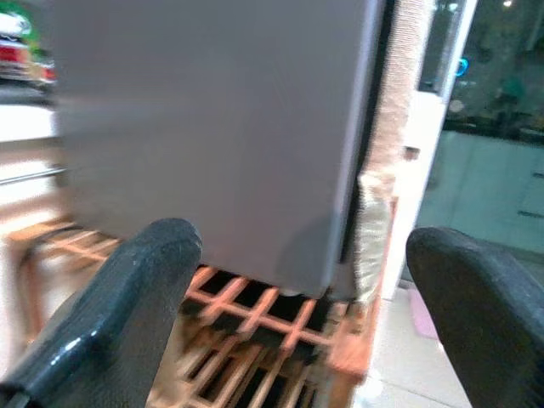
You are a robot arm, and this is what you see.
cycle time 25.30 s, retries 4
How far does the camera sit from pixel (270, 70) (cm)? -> 33.9 centimetres
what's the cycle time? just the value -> 25.30 s
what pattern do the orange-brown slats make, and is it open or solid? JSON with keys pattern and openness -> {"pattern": "grid", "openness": "open"}
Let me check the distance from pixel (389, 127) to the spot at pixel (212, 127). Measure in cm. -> 18.7 centimetres
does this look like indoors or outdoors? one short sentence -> It looks like an indoor space.
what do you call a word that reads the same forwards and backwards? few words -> a palindrome
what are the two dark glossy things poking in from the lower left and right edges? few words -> the gripper's fingers
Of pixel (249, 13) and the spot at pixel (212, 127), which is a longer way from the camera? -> the spot at pixel (212, 127)
